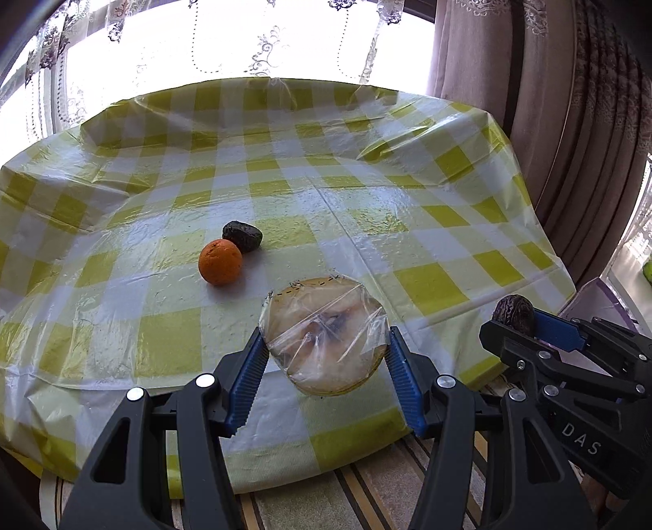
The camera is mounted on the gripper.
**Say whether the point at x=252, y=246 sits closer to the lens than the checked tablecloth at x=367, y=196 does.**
yes

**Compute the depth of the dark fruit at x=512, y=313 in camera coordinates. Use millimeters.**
114 millimeters

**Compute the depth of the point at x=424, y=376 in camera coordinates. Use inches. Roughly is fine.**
3 inches

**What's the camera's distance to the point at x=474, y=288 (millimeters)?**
217 millimeters

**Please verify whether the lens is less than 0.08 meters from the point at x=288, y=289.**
no

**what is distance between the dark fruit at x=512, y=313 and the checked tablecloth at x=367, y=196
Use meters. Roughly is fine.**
0.26 meters

